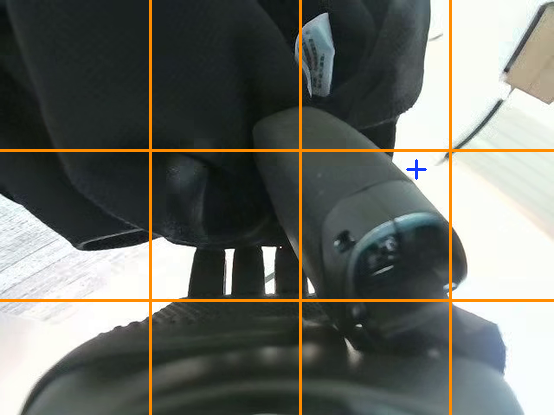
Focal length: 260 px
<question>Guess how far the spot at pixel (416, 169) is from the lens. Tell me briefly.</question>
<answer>Looks like 297cm.</answer>
